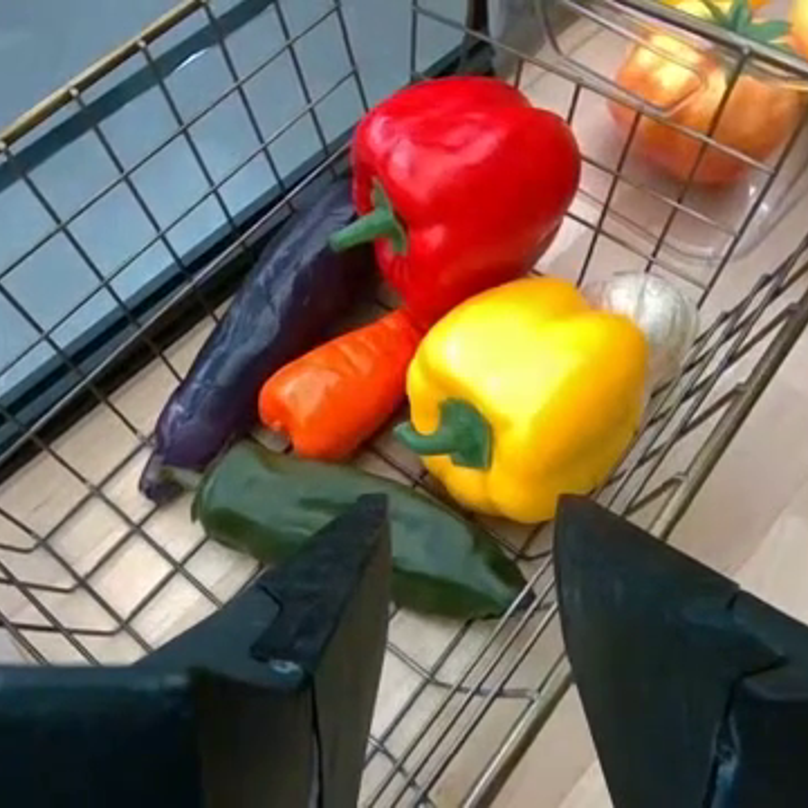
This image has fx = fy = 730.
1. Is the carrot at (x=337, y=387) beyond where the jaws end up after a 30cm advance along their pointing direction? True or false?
False.
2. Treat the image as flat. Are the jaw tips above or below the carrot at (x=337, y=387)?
Below.
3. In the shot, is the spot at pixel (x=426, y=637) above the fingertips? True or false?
False.
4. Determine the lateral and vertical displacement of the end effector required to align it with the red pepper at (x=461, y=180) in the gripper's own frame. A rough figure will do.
Right by 1cm / up by 4cm.
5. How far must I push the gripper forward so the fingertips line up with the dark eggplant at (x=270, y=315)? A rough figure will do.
Approximately 19cm.
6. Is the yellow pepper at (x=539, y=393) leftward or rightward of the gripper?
Right.
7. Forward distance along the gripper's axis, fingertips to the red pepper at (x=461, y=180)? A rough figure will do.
Approximately 16cm.
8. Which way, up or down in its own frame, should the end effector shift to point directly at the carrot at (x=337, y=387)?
Down.
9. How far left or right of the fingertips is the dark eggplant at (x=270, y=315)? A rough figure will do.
Left by 6cm.
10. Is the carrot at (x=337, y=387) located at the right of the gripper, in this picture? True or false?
False.
